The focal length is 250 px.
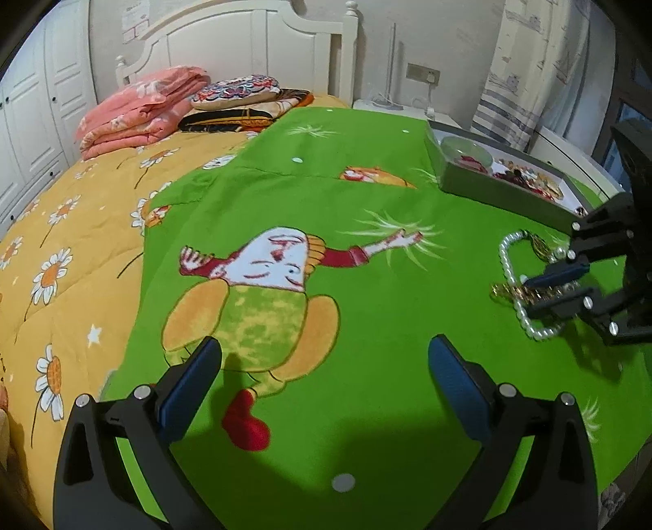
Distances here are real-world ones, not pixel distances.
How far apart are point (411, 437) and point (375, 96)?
1.40 metres

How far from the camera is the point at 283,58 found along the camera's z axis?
93.4cm

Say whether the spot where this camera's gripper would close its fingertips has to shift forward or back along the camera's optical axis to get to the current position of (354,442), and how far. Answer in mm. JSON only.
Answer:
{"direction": "back", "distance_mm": 35}

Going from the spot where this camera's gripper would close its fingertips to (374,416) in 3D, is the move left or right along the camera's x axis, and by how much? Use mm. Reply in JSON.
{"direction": "right", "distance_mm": 24}

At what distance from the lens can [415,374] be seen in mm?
117

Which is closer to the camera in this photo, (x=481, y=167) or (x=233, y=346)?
(x=233, y=346)

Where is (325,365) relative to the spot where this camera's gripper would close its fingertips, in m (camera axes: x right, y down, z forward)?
(0.001, 0.015, -0.010)

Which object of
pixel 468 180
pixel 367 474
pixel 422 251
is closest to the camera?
pixel 367 474

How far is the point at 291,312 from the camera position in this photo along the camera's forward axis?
5.51 inches

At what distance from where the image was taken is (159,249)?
241 millimetres

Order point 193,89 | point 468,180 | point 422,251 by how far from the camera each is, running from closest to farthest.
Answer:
point 422,251, point 468,180, point 193,89

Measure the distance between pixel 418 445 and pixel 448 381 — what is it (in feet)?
0.13

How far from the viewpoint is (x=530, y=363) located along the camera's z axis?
11.4cm

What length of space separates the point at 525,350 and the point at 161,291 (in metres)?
0.25

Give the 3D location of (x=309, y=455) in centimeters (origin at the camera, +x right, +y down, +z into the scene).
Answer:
(-0.7, 8.6, 9.1)

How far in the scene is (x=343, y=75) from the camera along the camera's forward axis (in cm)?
98.1

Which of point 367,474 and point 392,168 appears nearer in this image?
point 367,474

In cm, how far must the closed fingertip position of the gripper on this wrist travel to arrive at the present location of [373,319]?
2.9

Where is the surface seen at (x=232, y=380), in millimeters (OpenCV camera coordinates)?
(-47, 57, 113)

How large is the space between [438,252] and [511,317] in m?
0.07

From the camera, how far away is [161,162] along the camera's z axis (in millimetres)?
630

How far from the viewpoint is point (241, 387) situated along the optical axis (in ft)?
0.36

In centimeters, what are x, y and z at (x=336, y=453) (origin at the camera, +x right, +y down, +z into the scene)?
(0.5, 8.5, 9.2)

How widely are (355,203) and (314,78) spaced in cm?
121.9

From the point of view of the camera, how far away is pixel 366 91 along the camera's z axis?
1062 millimetres

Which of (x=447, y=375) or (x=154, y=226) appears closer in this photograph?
(x=447, y=375)

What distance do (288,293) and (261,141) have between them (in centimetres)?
22.4
